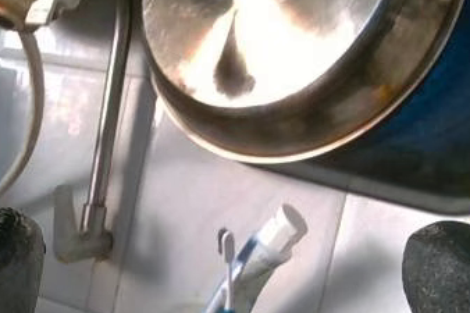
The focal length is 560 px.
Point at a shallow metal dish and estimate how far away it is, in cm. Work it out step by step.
Location: (313, 2)
Endpoints: (143, 23), (452, 23)
Span in the image = 452 - 143 = 309 px
True span ≈ 23.4 cm
Depth = focal length * true span / span in the image = 560 * 23.4 / 309 = 42.4 cm
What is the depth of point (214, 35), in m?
0.432
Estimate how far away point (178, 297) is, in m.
0.522
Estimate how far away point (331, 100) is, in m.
0.401
